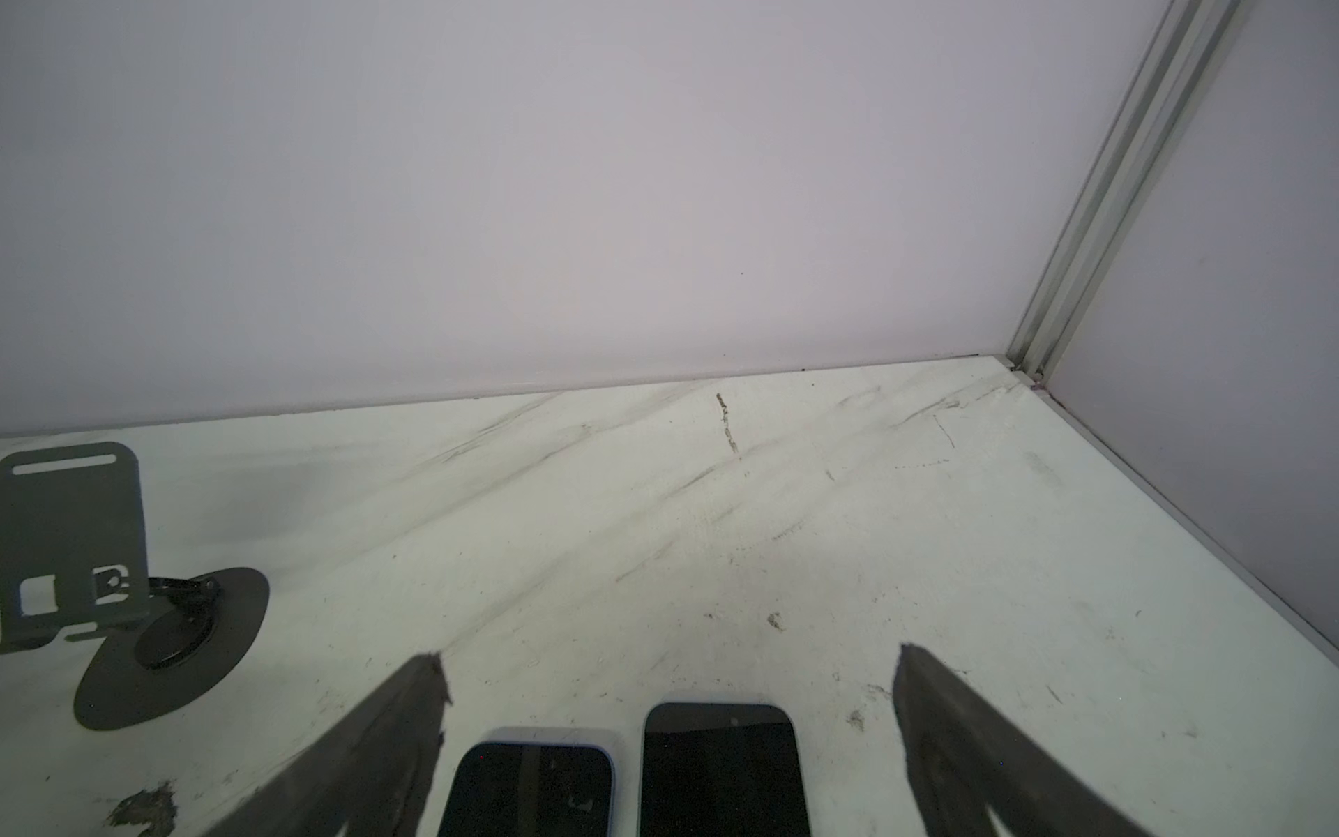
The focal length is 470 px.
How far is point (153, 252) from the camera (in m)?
0.363
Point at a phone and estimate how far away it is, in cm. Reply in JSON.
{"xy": [722, 782], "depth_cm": 20.3}
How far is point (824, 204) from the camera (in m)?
0.390
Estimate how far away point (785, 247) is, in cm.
40.7
